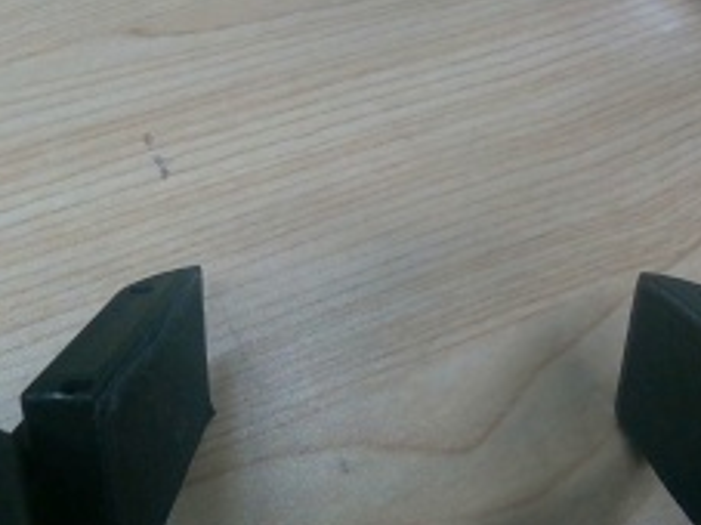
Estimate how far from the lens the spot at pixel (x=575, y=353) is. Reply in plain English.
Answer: Measured from the camera, the spot at pixel (x=575, y=353) is 11.1 centimeters away.
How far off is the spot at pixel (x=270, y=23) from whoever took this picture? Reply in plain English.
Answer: In this image, the depth of the spot at pixel (x=270, y=23) is roughly 15.1 centimeters.
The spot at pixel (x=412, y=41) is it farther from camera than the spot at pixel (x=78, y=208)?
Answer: Yep
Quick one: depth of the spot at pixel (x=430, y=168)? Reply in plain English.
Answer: From the viewpoint of this photo, the spot at pixel (x=430, y=168) is 13.1 centimeters away.
